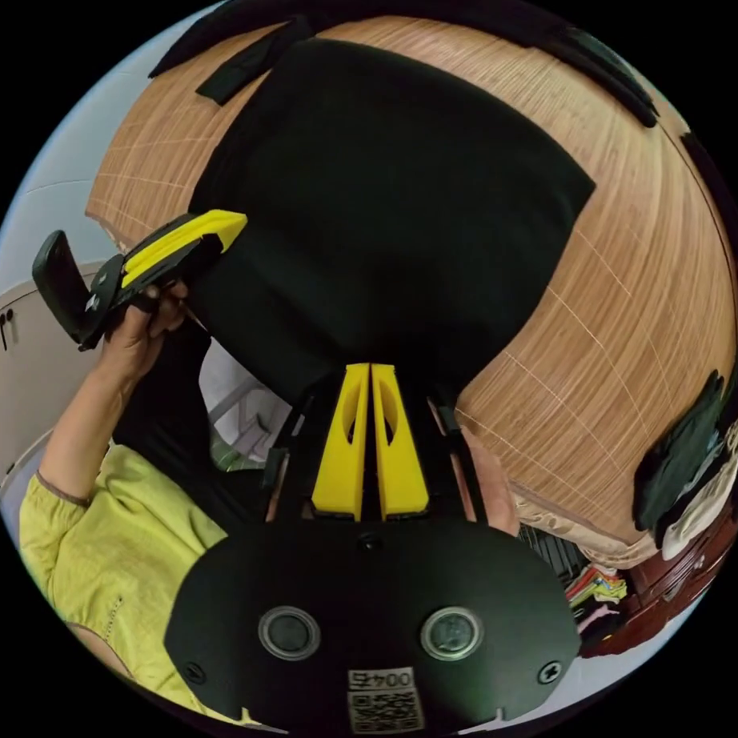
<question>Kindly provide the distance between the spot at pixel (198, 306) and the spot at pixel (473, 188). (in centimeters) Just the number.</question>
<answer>31</answer>
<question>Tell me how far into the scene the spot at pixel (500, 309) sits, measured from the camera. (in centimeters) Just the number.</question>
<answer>16</answer>
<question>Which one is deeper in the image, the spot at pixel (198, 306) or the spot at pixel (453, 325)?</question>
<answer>spot at pixel (198, 306)</answer>
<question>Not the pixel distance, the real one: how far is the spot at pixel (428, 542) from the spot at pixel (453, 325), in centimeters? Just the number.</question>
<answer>16</answer>
